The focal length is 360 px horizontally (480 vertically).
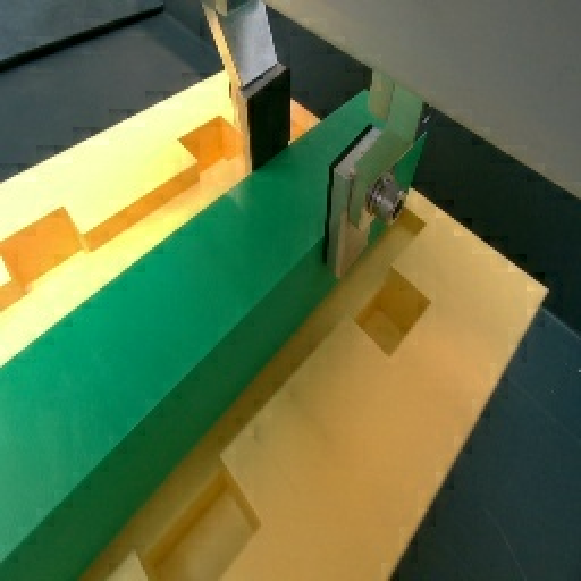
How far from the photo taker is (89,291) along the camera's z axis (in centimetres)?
16.9

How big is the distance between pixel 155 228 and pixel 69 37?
0.309 meters

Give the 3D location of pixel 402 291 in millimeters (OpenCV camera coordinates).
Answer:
(58, 1, 172)

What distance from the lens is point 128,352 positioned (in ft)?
0.336

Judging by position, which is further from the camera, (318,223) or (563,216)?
(563,216)

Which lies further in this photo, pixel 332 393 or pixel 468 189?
pixel 468 189

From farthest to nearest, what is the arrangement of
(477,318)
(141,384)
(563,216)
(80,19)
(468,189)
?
(80,19) → (468,189) → (563,216) → (477,318) → (141,384)

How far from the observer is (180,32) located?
1.353ft

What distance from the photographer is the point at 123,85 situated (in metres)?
0.350

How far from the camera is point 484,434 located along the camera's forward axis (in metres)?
0.187

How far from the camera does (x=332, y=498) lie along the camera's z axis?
0.388 feet

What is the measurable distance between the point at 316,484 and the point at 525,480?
0.125 metres

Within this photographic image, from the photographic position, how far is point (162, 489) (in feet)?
0.411

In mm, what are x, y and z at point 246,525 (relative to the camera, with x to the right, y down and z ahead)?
(-14, 67, 133)

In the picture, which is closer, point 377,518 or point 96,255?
point 377,518

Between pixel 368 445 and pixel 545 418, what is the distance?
131 millimetres

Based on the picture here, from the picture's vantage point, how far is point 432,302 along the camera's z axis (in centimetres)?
16.0

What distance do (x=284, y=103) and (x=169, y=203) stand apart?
0.310ft

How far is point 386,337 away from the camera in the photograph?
0.179 metres

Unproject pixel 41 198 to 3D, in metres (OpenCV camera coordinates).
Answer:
(-0.129, -0.037, 0.186)

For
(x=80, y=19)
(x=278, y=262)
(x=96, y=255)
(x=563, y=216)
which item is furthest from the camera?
(x=80, y=19)

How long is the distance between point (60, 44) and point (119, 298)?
15.22 inches

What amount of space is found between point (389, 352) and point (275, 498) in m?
0.084
